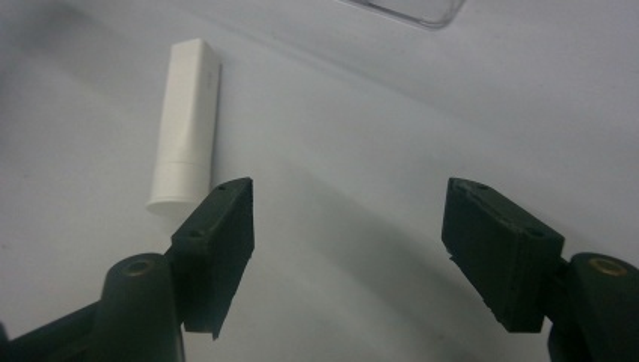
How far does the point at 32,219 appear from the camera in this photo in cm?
18.9

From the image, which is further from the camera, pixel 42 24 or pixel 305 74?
pixel 42 24

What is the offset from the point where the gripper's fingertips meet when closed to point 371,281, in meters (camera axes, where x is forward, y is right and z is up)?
(0.016, 0.012, -0.033)

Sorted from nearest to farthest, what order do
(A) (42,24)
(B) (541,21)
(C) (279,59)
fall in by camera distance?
(B) (541,21), (C) (279,59), (A) (42,24)

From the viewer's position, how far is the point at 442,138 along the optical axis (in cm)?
13.9

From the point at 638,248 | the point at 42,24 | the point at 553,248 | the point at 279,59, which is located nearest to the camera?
the point at 553,248

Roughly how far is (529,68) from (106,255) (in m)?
0.218

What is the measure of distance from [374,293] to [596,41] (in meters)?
0.136

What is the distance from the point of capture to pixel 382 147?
14.5 cm

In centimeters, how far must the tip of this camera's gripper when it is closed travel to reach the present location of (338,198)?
3.1

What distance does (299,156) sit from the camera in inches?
6.10

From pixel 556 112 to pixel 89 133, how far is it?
0.245 metres

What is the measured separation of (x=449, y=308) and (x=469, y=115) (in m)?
0.078

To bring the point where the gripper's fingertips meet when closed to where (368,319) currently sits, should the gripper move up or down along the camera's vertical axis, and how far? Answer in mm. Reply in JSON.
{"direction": "down", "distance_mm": 46}

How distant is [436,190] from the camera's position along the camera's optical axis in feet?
0.435

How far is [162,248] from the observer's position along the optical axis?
159mm

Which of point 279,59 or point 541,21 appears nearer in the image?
point 541,21

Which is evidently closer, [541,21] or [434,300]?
[434,300]

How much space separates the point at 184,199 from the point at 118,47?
15.0 cm

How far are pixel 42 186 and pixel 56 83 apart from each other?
77mm

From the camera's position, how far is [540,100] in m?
0.132

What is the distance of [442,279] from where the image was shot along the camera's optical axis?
0.400 feet

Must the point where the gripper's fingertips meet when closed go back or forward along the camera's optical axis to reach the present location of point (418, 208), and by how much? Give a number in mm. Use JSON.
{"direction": "forward", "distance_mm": 20}

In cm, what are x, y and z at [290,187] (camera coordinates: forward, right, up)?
(15.1, -1.3, -0.3)

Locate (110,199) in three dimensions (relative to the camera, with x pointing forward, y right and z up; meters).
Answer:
(0.178, -0.114, -0.011)

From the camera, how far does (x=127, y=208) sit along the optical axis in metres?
0.173

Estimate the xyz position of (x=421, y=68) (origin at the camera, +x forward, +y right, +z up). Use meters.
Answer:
(0.151, 0.047, 0.052)
